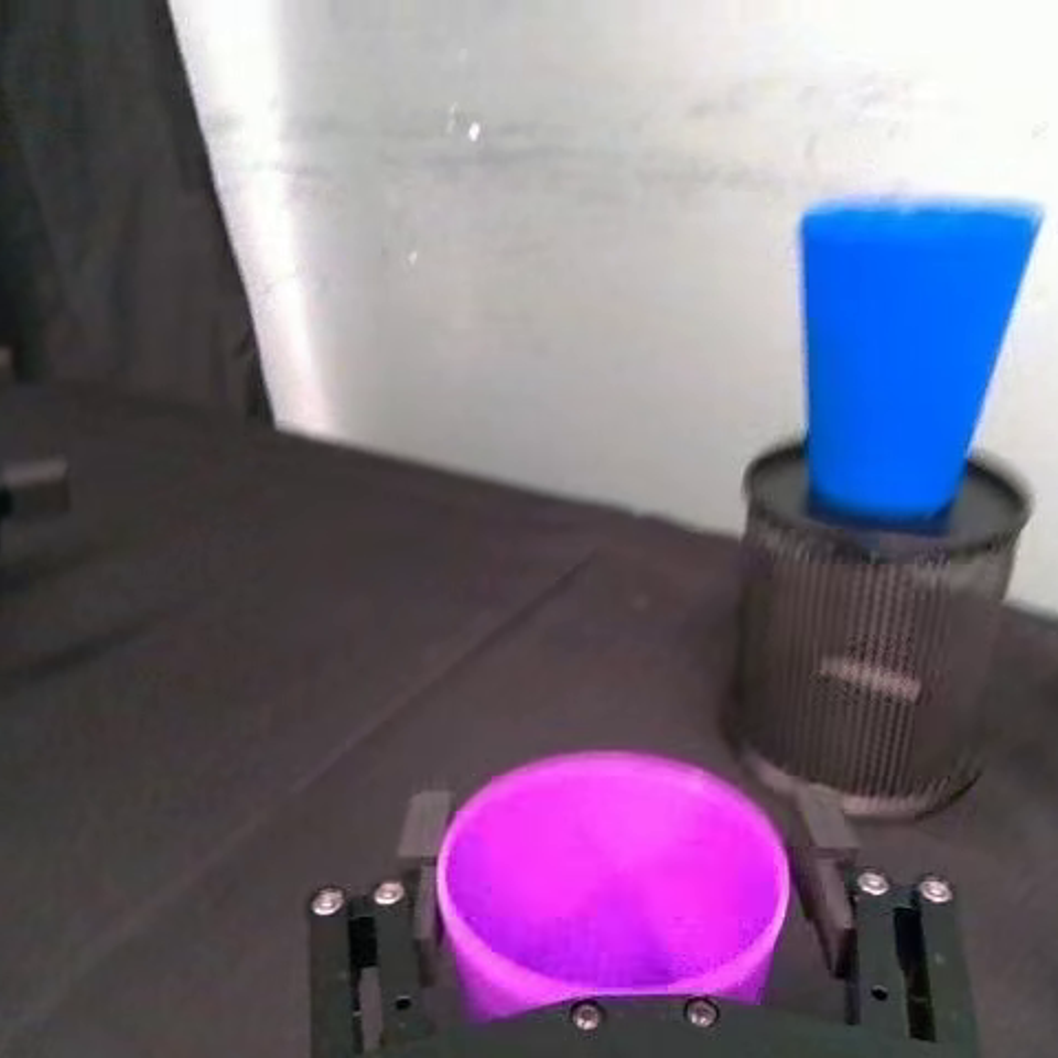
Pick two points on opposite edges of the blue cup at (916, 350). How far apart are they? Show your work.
Physical size ≈ 9.4 cm
Edges: (912, 517), (920, 202)
Apparent size = √((920 - 912)² + (517 - 202)²) = 315 px
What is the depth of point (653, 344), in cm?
76.4
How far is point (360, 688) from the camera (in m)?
0.344
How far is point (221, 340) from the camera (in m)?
0.897
